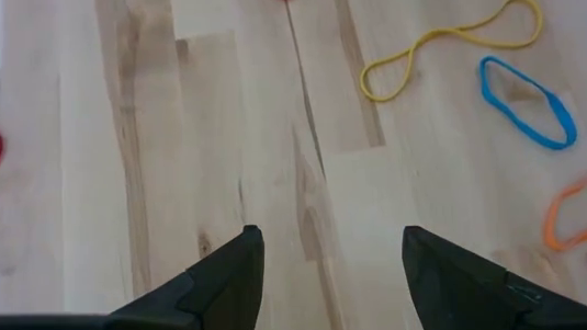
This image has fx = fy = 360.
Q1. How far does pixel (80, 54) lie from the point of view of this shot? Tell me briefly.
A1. The camera sees pixel (80, 54) at a depth of 271 mm.

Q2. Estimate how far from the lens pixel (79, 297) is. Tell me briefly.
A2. The scene depth at pixel (79, 297) is 220 mm.

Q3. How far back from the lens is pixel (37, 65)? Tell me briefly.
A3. In camera coordinates, pixel (37, 65) has a depth of 271 mm.

